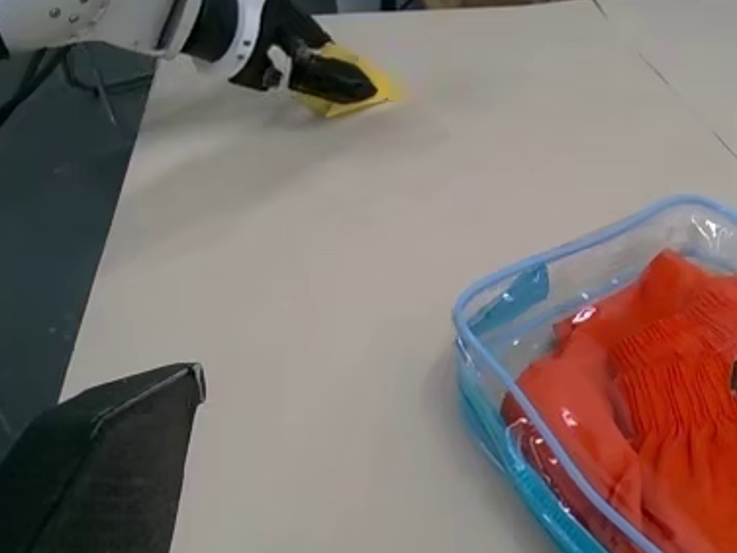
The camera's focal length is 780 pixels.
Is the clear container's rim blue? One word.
Yes
From this vantage point, how far off is the spot at (324, 38)?
~51.8 centimetres
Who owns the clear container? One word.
Unknown
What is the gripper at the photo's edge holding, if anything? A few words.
Nothing that can be seen
I'm wondering how far the spot at (438, 151) is from the spot seen at (489, 310).
~20.2 centimetres
